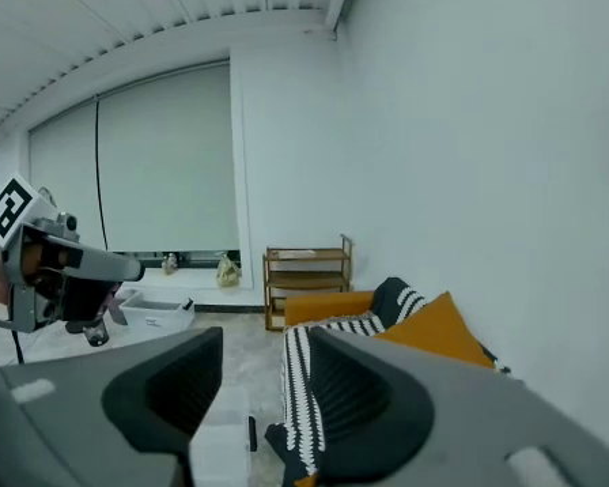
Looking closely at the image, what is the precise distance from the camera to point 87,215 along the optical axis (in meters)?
1.68

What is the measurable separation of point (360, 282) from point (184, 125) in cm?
215.9

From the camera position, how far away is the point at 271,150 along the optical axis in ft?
5.29

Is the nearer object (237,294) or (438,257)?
(438,257)

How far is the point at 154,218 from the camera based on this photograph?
1783mm

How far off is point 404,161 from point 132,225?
2.54 metres

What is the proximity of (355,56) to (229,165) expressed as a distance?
1437 millimetres

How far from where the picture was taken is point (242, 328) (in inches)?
67.44

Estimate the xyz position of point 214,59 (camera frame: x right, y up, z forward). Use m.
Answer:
(-0.790, 1.796, 1.429)

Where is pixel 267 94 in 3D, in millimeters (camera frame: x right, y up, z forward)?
(-271, 1272, 1493)

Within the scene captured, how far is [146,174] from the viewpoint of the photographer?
5.436 feet

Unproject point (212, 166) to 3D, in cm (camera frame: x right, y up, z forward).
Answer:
(-83.9, 72.1, 171.2)

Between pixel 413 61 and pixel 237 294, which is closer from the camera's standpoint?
pixel 413 61

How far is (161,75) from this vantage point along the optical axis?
138.6 cm

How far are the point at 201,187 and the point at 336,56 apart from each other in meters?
1.75

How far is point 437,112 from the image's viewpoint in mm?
750

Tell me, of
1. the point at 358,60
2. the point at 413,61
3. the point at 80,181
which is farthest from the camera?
the point at 80,181

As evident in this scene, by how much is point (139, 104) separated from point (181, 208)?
128.2cm

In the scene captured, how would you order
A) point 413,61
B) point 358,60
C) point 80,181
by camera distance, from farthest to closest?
point 80,181
point 358,60
point 413,61

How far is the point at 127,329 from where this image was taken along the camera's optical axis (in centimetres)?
144.2

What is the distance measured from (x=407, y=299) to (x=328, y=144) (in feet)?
4.26

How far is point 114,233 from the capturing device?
177.5 cm
